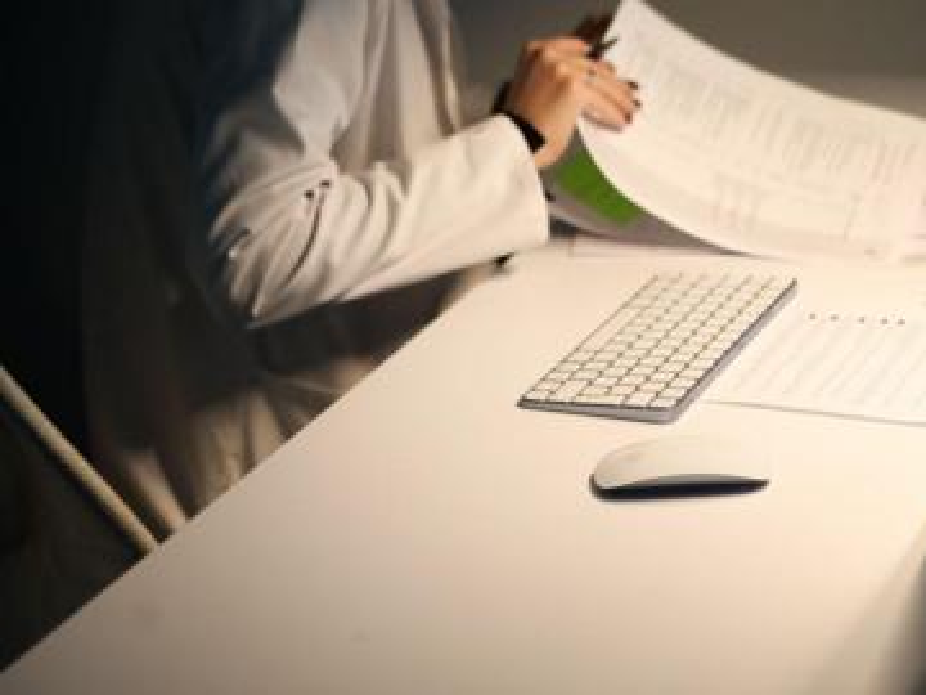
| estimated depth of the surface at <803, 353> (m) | 1.4 |
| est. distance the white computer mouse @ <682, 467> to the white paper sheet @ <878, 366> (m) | 0.2 |
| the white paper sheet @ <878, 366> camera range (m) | 1.4 |
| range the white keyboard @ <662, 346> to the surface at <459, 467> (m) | 0.2 |
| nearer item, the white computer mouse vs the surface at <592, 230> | white computer mouse |
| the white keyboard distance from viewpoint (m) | 1.4 |
